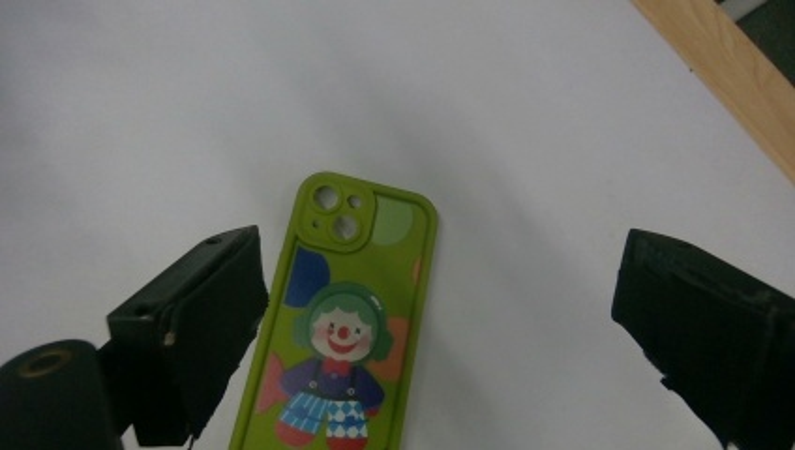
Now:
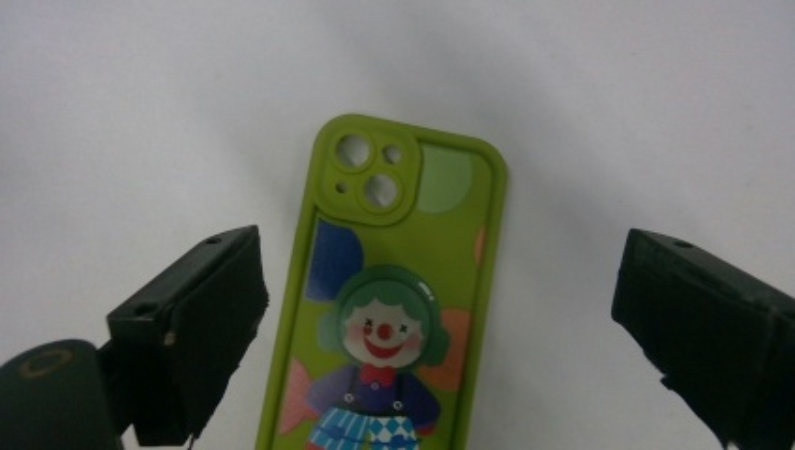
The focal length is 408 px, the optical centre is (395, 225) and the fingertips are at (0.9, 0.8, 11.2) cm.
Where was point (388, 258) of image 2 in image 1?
[348, 277]
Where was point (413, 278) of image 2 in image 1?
[366, 292]
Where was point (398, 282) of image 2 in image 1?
[355, 295]
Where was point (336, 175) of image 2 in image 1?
[313, 214]
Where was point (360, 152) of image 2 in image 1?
[331, 199]
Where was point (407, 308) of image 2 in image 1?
[361, 315]
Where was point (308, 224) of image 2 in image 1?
[289, 249]
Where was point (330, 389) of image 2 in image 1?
[299, 377]
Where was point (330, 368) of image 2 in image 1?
[300, 360]
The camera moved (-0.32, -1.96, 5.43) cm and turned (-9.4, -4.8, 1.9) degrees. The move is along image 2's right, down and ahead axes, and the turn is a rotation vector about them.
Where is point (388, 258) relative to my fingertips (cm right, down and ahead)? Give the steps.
In image 1: (348, 277)
Lens distortion: small
Without the rotation = (348, 277) rotated by (9.4, 4.8, -1.9) degrees = (383, 211)
Disparity in y = 211 - 258 = -47 px
Pixels from centre = 211 - 225 = -14 px
Depth = (focal length · move down - pixels from centre · move ahead) / disparity = (408 · (-1.96) - (-14) · 5.43) / (-47) = (-799.68 - (-76.02)) / (-47) = -723.66 / (-47) = 15.4 cm
Right of the camera = (x - centre x) · depth / focal length = (388 - 395) · 15.4 / 408 = -0.3 cm
Down from the camera = (y - centre y) · depth / focal length = (258 - 225) · 15.4 / 408 = 1.2 cm
From the fingertips = (right, down, depth) - fingertips = (-0.3, 1.2, 15.4) - (0.9, 0.8, 11.2) = (-1.2, 0.4, 4.2) cm
Between the fingers? no
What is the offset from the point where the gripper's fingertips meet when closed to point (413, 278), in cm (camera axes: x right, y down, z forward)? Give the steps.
In image 1: (366, 292)
Lens distortion: small
Without the rotation = (366, 292) rotated by (9.4, 4.8, -1.9) degrees = (402, 225)
Disparity in y = 225 - 278 = -53 px
Pixels from centre = 225 - 225 = 0 px
Depth = (focal length · move down - pixels from centre · move ahead) / disparity = (408 · (-1.96) - 0 · 5.43) / (-53) = (-799.68 - 0) / (-53) = -799.68 / (-53) = 15.1 cm
Right of the camera = (x - centre x) · depth / focal length = (413 - 395) · 15.1 / 408 = 0.7 cm
Down from the camera = (y - centre y) · depth / focal length = (278 - 225) · 15.1 / 408 = 2.0 cm
From the fingertips = (right, down, depth) - fingertips = (0.7, 2.0, 15.1) - (0.9, 0.8, 11.2) = (-0.2, 1.2, 3.9) cm
Between the fingers? no
